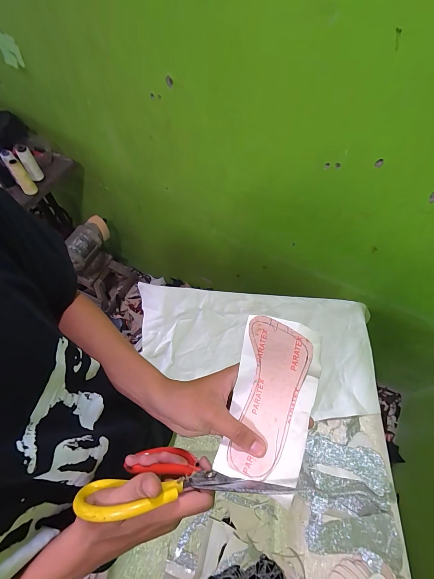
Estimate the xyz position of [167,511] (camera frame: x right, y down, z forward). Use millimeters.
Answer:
(-45, 205, 228)

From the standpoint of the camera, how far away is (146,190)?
110.2 cm

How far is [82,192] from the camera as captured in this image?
4.166 ft

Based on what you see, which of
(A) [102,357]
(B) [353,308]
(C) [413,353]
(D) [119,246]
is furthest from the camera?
(D) [119,246]

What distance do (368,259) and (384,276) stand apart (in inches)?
3.21

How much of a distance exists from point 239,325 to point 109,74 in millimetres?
766

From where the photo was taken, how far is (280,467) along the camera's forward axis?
236mm

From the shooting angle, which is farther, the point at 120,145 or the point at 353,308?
the point at 120,145

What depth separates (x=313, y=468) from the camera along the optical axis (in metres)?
0.56

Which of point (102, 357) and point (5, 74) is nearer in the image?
point (102, 357)

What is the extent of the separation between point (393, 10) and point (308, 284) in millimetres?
761

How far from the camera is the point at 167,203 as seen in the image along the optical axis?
1103 millimetres

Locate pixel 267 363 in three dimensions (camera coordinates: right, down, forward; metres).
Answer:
(0.057, 0.085, 0.293)

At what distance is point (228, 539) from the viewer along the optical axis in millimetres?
499

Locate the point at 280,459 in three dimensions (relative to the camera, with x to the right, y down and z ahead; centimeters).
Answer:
(6.1, 16.3, 24.1)

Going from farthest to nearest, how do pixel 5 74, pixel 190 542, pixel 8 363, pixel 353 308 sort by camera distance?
pixel 5 74, pixel 353 308, pixel 190 542, pixel 8 363

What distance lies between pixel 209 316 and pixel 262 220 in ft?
1.35

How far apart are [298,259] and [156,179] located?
60.8cm

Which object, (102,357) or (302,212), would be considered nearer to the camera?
(102,357)

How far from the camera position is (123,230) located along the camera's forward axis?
1401mm

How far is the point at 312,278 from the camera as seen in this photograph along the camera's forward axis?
1048 mm

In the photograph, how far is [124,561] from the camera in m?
0.48

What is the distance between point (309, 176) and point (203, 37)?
384 millimetres
